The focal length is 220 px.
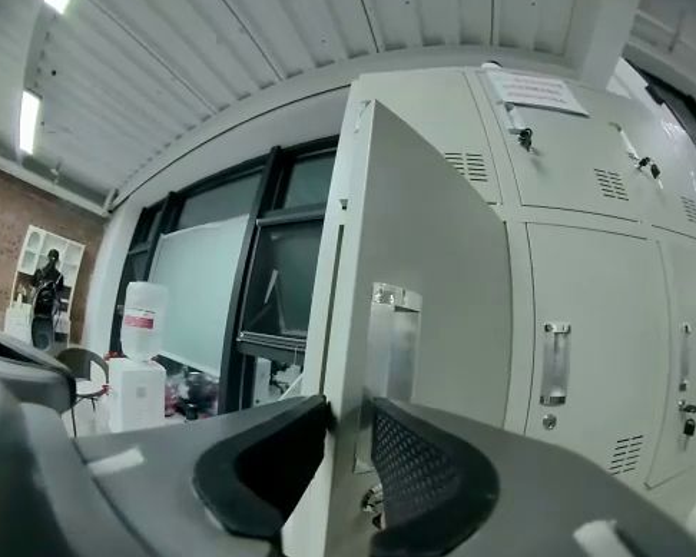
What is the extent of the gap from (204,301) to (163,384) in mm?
722

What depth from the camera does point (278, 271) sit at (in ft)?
4.739

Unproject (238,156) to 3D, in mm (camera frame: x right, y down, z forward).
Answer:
(-993, -1125, 1749)

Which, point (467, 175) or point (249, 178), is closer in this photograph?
point (467, 175)

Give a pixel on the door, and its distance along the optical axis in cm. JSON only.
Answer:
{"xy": [426, 269], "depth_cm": 13.9}

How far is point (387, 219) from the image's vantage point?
5.17 inches

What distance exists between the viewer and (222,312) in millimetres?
1418

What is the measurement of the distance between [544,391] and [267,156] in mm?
2159

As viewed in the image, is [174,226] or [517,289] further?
[174,226]

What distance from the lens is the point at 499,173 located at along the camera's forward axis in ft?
0.963

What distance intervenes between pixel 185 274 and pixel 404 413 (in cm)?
223.7

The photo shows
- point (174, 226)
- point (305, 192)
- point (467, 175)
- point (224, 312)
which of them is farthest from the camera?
point (174, 226)

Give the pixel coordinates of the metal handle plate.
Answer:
(394,340)

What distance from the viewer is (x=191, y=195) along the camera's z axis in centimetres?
220.4

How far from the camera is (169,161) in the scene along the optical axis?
1.825 metres

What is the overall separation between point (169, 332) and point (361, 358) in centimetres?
228.8

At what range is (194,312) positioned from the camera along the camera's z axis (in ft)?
5.079

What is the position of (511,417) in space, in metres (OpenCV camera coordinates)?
(0.208, 0.171, 0.199)

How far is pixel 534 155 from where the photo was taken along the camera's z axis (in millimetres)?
280
